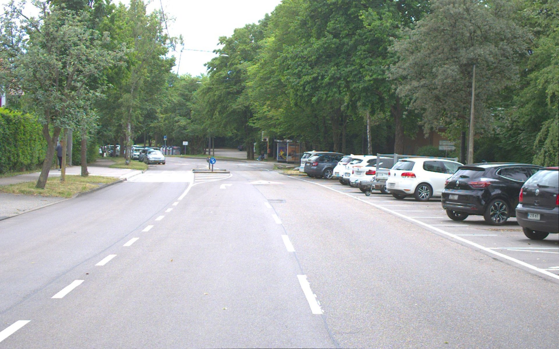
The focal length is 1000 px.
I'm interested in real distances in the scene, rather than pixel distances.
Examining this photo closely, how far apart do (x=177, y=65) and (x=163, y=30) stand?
350 centimetres

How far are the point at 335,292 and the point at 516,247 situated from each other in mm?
6927

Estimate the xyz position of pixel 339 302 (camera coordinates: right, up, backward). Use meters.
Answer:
(0.64, -1.37, -10.44)

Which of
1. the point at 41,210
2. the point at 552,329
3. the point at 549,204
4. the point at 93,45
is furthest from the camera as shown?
the point at 93,45

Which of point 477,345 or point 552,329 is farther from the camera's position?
point 552,329

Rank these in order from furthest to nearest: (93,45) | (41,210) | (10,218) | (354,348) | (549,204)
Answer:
(93,45) > (41,210) > (10,218) > (549,204) > (354,348)

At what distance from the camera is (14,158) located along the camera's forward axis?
146ft

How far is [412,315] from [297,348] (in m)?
2.05

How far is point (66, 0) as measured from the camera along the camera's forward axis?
3812cm

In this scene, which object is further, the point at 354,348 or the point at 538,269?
the point at 538,269

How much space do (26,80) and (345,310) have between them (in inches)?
955

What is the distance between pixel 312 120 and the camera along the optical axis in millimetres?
76864

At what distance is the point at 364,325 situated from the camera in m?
9.10

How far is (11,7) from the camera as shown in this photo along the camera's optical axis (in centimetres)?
3244

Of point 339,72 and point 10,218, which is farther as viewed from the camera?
point 339,72

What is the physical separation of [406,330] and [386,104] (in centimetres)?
5479

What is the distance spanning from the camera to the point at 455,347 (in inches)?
319

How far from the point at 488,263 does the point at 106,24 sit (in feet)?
86.1

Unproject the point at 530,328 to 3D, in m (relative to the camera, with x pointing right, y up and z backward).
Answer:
(2.28, -1.41, -9.00)

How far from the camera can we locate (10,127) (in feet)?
142

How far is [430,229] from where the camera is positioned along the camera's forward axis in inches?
812

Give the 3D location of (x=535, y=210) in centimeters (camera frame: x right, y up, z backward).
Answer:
(473, -72, -1825)

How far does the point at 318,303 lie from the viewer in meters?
10.3
